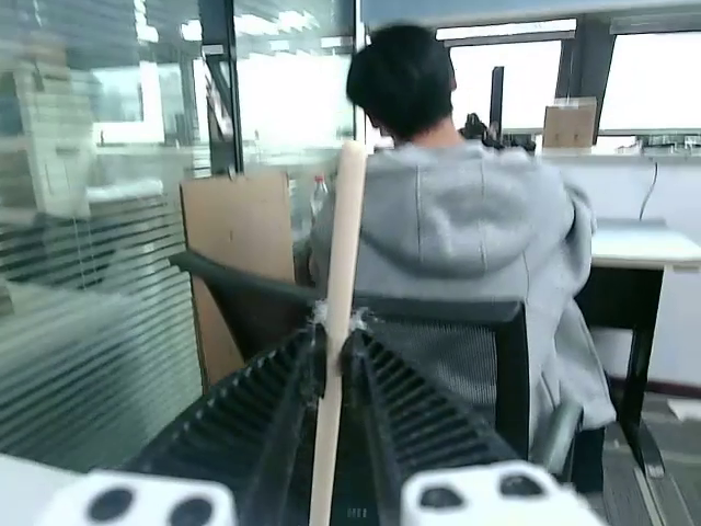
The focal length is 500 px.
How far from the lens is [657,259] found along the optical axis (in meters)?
1.397

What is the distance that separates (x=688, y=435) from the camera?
1.746 m

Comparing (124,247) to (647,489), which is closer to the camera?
(124,247)

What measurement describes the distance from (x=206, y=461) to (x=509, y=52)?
2.358 m

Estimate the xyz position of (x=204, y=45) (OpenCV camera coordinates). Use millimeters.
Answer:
(-316, -474, 1126)

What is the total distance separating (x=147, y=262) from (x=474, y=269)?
2.035 feet

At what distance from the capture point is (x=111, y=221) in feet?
2.940

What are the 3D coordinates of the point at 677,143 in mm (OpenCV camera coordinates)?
(1303, -442, 1951)

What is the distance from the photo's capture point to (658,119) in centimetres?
199.4

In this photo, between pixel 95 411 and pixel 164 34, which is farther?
pixel 164 34

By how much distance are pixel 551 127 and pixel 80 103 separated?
1755 millimetres

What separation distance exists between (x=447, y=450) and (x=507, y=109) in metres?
2.322

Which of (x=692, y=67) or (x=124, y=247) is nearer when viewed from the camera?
(x=124, y=247)

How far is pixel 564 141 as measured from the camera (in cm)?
201.5

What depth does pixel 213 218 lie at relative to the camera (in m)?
0.946

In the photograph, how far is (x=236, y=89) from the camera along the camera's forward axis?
123.8 centimetres

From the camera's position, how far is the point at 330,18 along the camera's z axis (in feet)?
5.640

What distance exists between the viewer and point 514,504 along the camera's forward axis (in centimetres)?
7.1

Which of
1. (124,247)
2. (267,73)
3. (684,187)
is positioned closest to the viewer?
(124,247)

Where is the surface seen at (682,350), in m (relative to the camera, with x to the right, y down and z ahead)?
(1.310, 0.364, 1.928)

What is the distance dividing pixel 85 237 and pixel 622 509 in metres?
1.573

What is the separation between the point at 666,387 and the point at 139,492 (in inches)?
92.91

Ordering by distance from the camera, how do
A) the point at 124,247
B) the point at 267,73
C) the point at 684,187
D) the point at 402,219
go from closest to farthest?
the point at 402,219 → the point at 124,247 → the point at 267,73 → the point at 684,187
